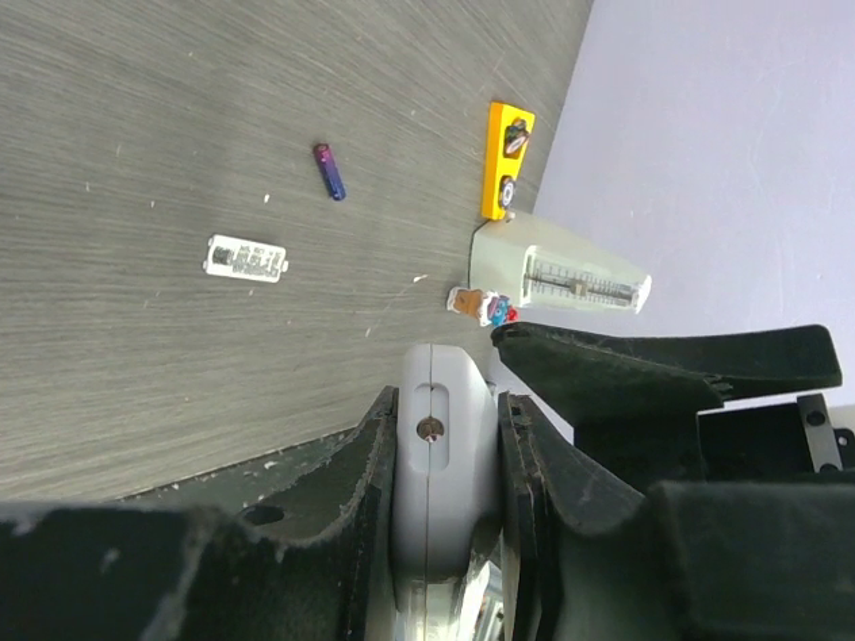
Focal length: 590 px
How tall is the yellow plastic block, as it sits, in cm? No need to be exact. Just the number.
2

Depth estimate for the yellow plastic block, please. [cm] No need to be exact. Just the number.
65

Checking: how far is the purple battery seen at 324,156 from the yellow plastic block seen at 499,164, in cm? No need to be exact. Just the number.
29

